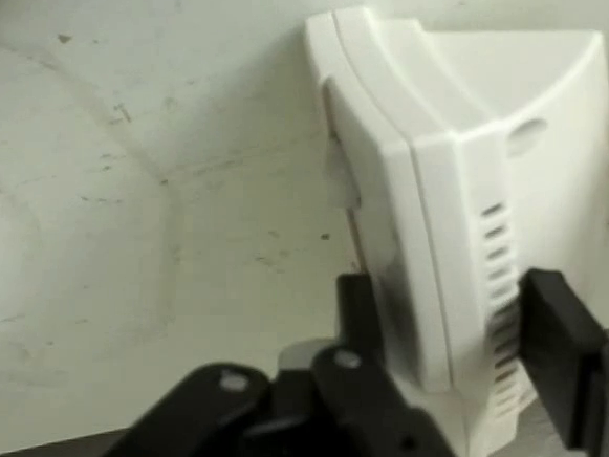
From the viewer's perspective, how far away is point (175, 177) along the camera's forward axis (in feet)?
0.72

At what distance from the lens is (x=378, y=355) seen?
0.442ft

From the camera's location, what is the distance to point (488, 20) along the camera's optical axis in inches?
7.42

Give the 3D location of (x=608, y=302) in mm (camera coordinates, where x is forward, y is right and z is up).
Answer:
(241, 96, -23)

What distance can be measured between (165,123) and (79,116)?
0.076 feet

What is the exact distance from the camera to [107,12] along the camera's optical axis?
0.19 metres

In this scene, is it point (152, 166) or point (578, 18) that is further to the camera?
point (152, 166)

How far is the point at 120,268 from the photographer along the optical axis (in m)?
0.24

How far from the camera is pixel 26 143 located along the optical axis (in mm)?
214

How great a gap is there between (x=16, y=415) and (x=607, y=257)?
214 millimetres

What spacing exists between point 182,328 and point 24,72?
9.8 cm

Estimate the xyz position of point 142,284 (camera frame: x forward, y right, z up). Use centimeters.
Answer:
(24.6, -5.2, -1.8)

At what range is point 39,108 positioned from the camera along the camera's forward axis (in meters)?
0.21

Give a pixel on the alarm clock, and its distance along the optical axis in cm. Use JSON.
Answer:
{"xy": [452, 201], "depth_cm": 15.5}

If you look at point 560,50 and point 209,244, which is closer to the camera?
point 560,50

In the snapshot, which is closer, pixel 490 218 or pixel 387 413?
pixel 387 413

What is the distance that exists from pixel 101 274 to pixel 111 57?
75 mm

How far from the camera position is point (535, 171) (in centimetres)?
16.4
